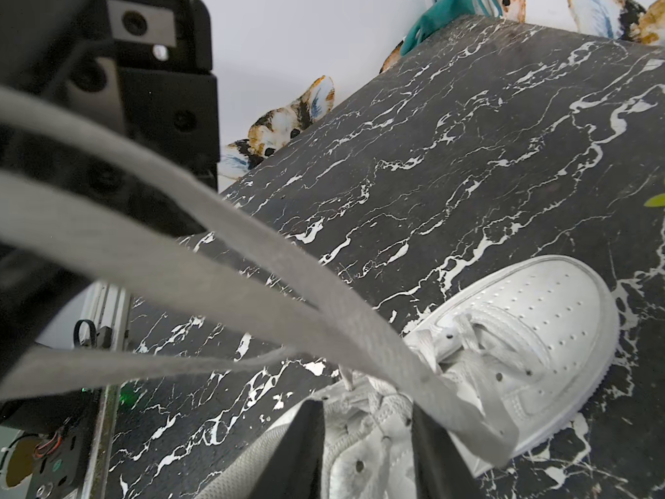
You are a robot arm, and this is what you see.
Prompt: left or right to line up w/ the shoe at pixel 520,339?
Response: Right.

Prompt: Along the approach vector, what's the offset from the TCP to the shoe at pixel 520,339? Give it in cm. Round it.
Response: 7cm.

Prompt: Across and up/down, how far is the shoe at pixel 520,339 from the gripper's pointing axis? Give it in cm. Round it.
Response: 8cm right, 4cm down.

